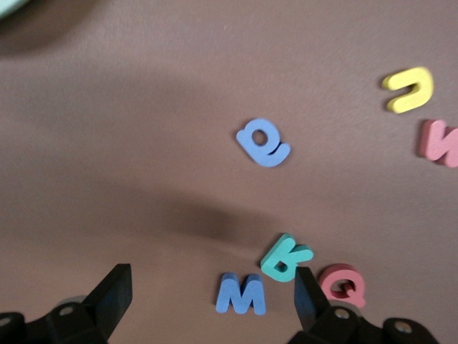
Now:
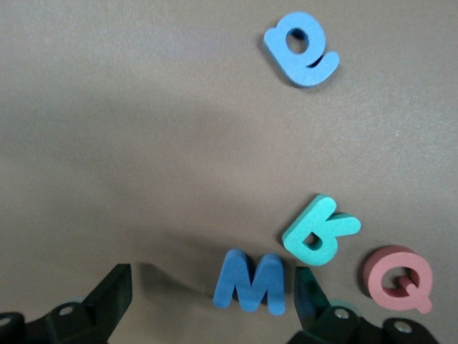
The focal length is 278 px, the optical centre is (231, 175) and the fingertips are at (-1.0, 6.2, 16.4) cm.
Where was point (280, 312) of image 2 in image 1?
[263, 312]
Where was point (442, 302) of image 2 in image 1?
[372, 300]
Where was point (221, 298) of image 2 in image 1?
[221, 306]
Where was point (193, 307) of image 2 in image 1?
[201, 312]
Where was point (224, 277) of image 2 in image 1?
[222, 292]
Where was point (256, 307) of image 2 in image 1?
[246, 310]
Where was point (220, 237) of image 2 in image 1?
[217, 264]
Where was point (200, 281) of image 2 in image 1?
[205, 294]
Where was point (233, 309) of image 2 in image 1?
[230, 312]
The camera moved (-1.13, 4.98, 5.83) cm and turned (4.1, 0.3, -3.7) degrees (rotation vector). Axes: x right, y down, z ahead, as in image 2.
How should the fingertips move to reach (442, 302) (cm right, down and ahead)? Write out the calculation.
Match in image 1: (372, 300)
Lens distortion: small
Without the rotation = (372, 300) rotated by (-4.1, -0.3, 3.7) degrees = (366, 334)
Shift in x = 366 − 442 = -76 px
Pixels from centre = 366 − 231 = 135 px
Depth = (focal length × move right − pixels from centre × move ahead) ÷ shift = (278 × (-1.13) − 135 × 5.83) ÷ (-76) = (-314.14 − 787.05) ÷ (-76) = -1101.19 ÷ (-76) = 14.5 cm
Right of the camera = (x − centre x) × depth ÷ focal length = (442 − 231) × 14.5 ÷ 278 = 11.0 cm
Down from the camera = (y − centre y) × depth ÷ focal length = (302 − 175) × 14.5 ÷ 278 = 6.6 cm
Offset = (right, down, depth) − fingertips = (11.0, 6.6, 14.5) − (-1.0, 6.2, 16.4) = (12.0, 0.4, -1.9) cm
Would closing now pinch that exact spot? no
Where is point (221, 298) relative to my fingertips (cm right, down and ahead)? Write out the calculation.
Match in image 1: (221, 306)
Lens distortion: small
Without the rotation = (221, 306) rotated by (-4.1, -0.3, 3.7) degrees = (210, 330)
Shift in y = 330 − 298 = 32 px
Pixels from centre = 330 − 175 = 155 px
Depth = (focal length × move down − pixels from centre × move ahead) ÷ shift = (278 × 4.98 − 155 × 5.83) ÷ 32 = (1384.44 − 903.65) ÷ 32 = 480.79 ÷ 32 = 15.0 cm
Right of the camera = (x − centre x) × depth ÷ focal length = (221 − 231) × 15.0 ÷ 278 = -0.5 cm
Down from the camera = (y − centre y) × depth ÷ focal length = (298 − 175) × 15.0 ÷ 278 = 6.6 cm
Offset = (right, down, depth) − fingertips = (-0.5, 6.6, 15.0) − (-1.0, 6.2, 16.4) = (0.5, 0.4, -1.4) cm
Would closing now pinch that exact spot? yes
